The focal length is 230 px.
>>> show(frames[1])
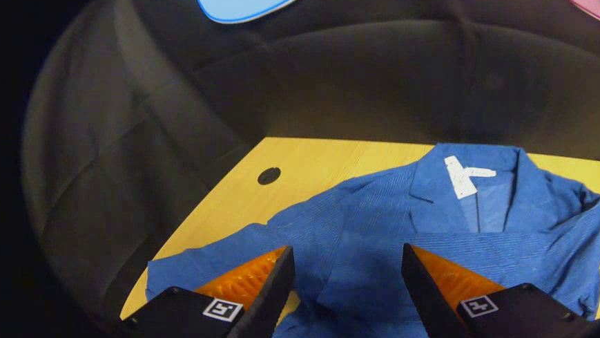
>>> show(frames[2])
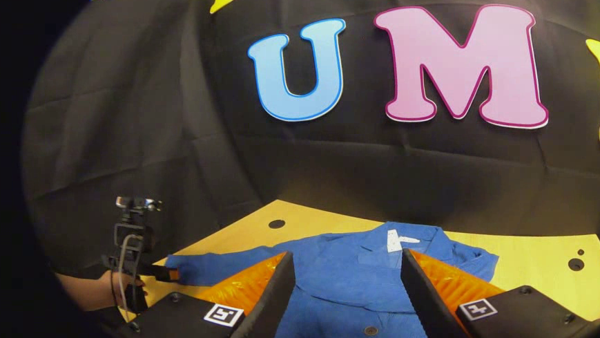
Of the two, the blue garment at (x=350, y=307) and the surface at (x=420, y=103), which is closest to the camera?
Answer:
the blue garment at (x=350, y=307)
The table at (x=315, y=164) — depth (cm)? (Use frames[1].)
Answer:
about 43.9 centimeters
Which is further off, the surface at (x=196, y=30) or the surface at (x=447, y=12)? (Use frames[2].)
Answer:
the surface at (x=196, y=30)
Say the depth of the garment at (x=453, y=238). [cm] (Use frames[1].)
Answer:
about 20.2 centimeters
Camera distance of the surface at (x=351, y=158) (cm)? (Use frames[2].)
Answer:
about 57.3 centimeters
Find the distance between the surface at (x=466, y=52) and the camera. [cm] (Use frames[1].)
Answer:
about 19.1 centimeters
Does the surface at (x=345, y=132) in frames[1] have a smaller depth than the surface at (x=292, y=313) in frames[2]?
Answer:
no
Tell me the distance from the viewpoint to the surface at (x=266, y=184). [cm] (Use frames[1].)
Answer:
about 44.6 centimeters
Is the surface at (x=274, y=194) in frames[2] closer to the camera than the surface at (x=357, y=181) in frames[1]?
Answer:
no
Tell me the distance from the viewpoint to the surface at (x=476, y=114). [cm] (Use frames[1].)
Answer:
about 25.6 centimeters
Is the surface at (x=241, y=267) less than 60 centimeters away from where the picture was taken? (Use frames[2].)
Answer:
yes
